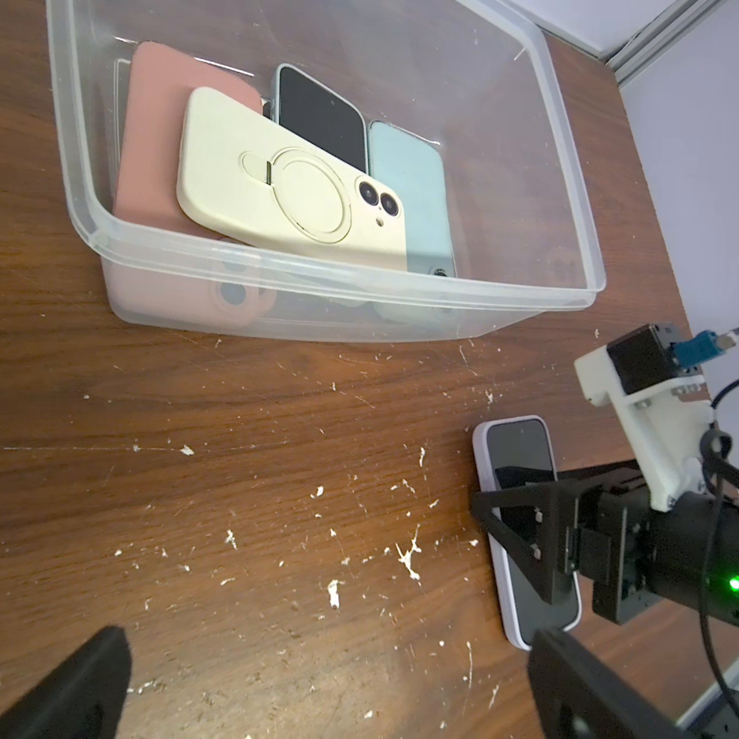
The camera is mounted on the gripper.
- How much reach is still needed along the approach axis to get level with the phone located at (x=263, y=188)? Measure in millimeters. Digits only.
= 196
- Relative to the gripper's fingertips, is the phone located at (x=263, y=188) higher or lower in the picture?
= higher
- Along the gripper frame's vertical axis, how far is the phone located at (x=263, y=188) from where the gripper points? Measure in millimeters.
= 79 up
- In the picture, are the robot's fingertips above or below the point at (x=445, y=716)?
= above
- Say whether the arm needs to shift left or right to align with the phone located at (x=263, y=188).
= left
